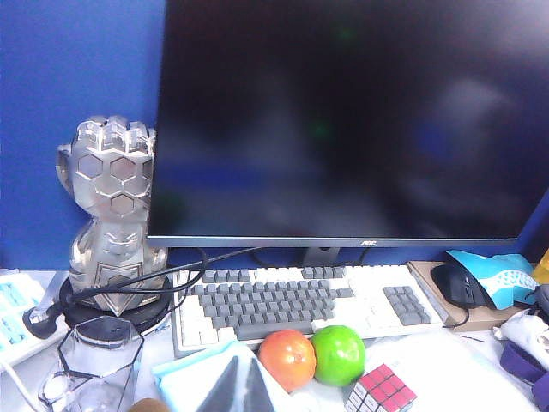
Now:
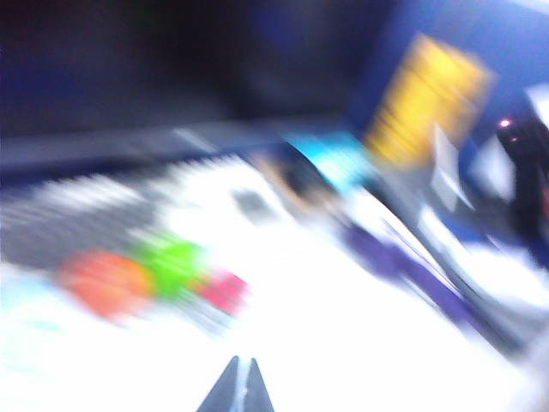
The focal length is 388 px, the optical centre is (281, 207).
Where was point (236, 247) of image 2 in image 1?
[388, 345]
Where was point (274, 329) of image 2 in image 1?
out of view
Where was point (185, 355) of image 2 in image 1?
out of view
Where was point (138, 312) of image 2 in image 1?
[302, 386]
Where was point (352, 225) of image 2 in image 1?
[512, 346]
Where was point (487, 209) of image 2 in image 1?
out of view
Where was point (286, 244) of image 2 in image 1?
[439, 352]
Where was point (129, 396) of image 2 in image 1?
out of view
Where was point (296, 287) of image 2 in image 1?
[449, 399]
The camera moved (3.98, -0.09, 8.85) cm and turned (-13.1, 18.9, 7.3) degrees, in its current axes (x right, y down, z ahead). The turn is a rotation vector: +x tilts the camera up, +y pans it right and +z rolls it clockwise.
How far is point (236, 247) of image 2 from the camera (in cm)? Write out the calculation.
Match in image 1: (388, 345)
Lens distortion: small
Without the rotation = (388, 345) rotated by (13.1, -18.9, -7.3) degrees = (265, 242)
Disparity in x = 265 - 236 = 29 px
Pixels from centre = 265 - 281 = -16 px
Depth = (focal length * move right - pixels from centre * move ahead) / disparity = (388 * 3.98 - (-16) * 8.85) / 29 = (1544.24 - (-141.6)) / 29 = 1685.84 / 29 = 58.1 cm
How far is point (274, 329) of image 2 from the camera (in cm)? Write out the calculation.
Match in image 1: out of view, so can't triangulate
Estimated depth ≈ 50.6 cm
